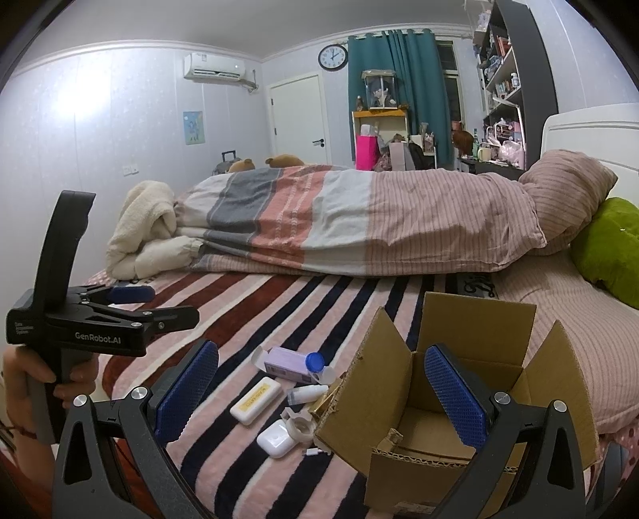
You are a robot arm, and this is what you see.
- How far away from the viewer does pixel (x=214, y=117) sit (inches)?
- 91.1 inches
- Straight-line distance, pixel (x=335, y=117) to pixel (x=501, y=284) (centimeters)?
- 301.5 centimeters
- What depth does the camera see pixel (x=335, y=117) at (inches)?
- 106.5 inches
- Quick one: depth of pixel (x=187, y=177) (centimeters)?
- 221.2 centimeters
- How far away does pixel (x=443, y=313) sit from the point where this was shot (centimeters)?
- 23.0 centimeters
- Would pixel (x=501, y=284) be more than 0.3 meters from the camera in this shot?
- yes
